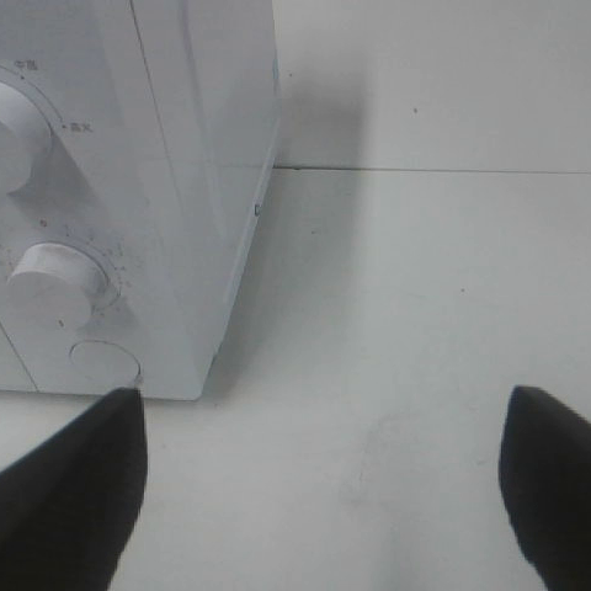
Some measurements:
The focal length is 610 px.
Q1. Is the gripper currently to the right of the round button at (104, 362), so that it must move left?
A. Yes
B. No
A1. A

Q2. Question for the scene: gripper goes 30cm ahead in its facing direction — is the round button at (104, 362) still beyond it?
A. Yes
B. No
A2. B

